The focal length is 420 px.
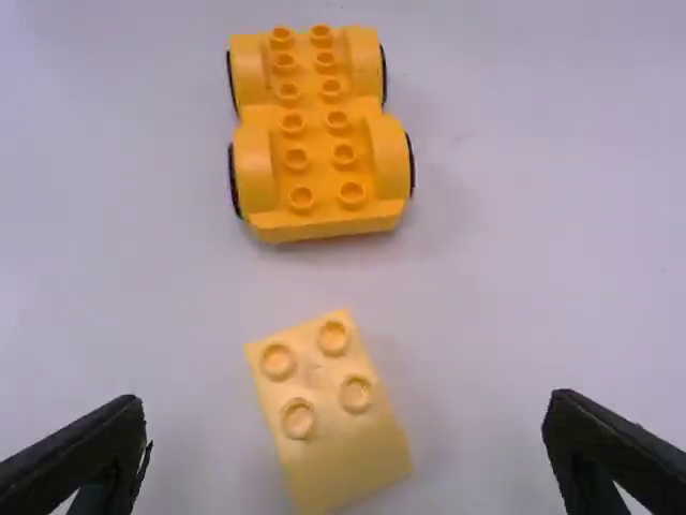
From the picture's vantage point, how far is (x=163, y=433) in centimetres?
12.2

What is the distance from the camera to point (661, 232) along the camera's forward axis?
16.2 cm

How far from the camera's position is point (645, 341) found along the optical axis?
0.14 metres

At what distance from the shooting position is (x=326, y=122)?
14.6 cm

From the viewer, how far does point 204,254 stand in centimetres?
14.8

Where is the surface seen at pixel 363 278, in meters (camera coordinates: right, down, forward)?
(0.007, 0.006, 0.147)

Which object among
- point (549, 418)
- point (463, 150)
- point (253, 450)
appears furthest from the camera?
point (463, 150)

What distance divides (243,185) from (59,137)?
0.323ft

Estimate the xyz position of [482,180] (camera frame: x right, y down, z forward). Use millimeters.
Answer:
(56, -33, 169)

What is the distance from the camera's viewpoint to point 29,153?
6.49 inches

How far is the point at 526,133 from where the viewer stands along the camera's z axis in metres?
0.18

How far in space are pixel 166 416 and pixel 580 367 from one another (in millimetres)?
131

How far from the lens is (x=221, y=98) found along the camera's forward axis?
18.3 cm

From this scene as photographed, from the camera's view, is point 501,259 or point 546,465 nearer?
point 546,465

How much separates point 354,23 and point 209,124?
9.4cm

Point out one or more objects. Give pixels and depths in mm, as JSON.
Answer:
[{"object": "white table", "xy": [515, 278], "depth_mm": 150}]

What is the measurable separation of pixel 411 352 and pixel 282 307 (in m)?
0.04

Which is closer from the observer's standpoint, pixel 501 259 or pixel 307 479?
pixel 307 479
